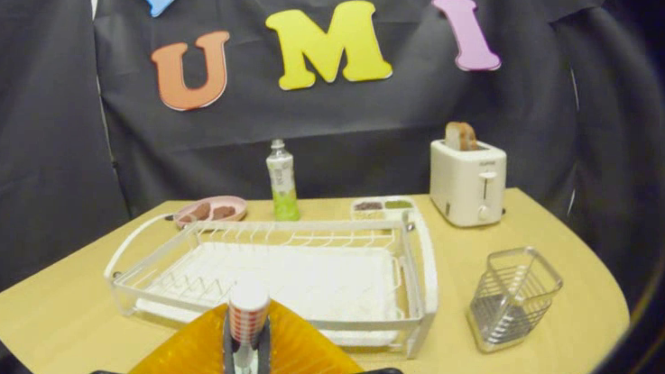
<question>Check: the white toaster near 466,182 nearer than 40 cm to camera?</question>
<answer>No.</answer>
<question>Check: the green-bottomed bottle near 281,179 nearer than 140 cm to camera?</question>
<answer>Yes.</answer>
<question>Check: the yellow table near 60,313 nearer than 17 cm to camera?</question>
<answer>No.</answer>
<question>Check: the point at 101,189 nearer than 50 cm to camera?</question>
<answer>No.</answer>
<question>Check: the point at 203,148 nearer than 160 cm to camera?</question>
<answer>Yes.</answer>
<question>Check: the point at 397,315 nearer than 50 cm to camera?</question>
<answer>Yes.</answer>
